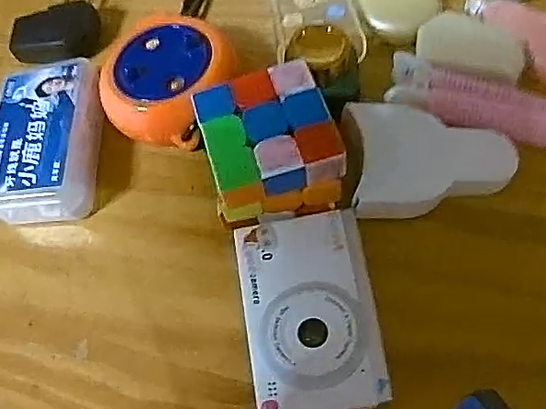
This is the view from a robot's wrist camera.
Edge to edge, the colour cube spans 6.3 centimeters.
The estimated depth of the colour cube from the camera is 26.8 centimeters.
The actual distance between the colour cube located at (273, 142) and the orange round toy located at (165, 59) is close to 9.4 centimeters.
